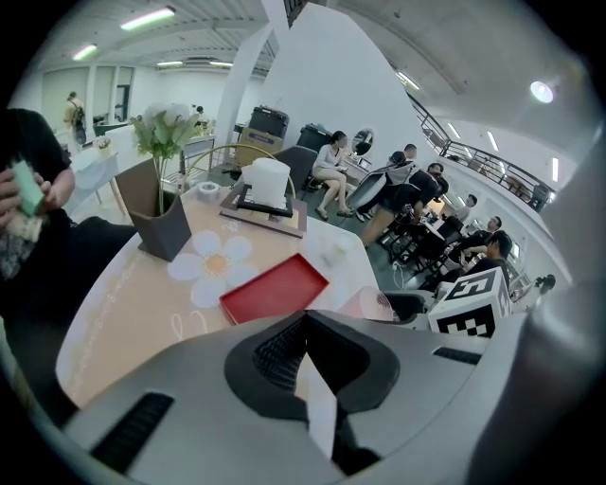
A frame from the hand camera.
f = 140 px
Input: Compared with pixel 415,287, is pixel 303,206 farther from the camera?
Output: No
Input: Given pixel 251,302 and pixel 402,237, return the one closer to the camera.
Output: Pixel 251,302
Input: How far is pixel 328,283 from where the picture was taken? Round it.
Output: 30 cm
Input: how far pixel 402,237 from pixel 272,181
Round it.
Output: 267 cm
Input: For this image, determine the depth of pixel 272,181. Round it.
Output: 33 cm
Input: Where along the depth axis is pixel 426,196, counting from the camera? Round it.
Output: 107 cm
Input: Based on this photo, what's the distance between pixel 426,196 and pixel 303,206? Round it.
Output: 134 cm
